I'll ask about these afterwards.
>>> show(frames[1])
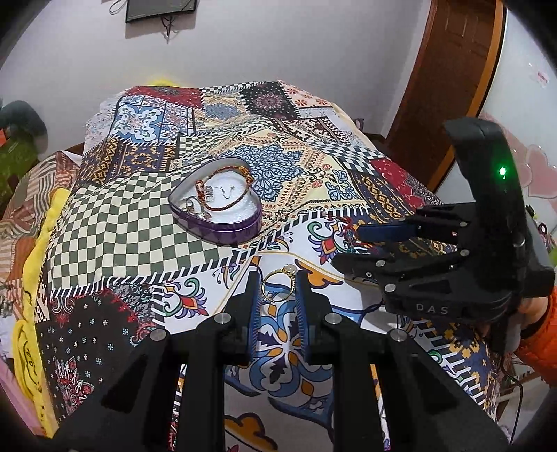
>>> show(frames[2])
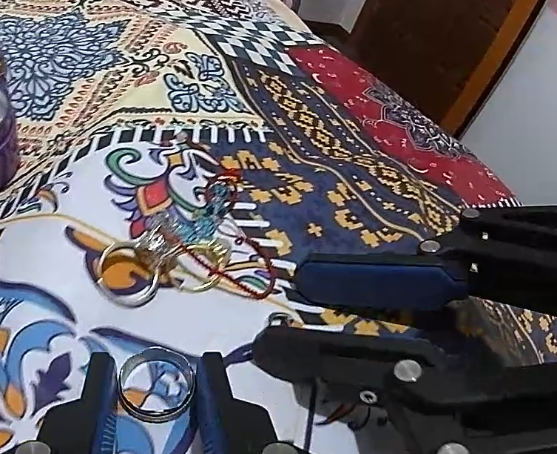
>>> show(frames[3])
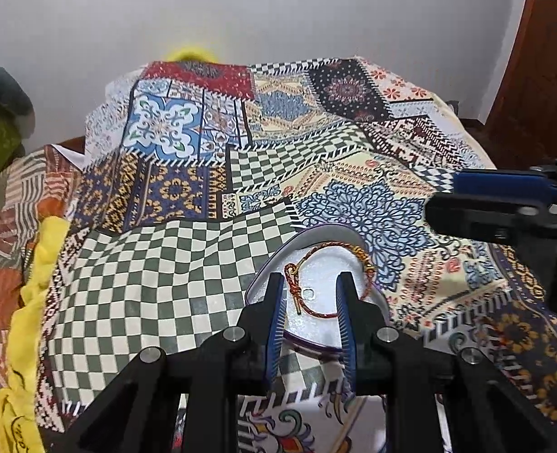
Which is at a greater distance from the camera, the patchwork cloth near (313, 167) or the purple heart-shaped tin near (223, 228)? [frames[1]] the patchwork cloth
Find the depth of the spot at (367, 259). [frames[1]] 14.8 cm
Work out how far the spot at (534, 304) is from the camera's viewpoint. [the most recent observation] 16.8 cm
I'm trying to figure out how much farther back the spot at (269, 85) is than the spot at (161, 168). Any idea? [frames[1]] 33.9 cm
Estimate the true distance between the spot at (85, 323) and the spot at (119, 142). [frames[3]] 27.9 cm
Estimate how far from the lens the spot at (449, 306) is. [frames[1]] 7.6 cm
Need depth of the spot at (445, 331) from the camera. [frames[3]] 16.1 cm
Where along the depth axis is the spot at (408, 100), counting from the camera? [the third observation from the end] 152.7 cm
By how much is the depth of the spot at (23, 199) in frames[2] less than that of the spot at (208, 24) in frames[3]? 79.6 cm
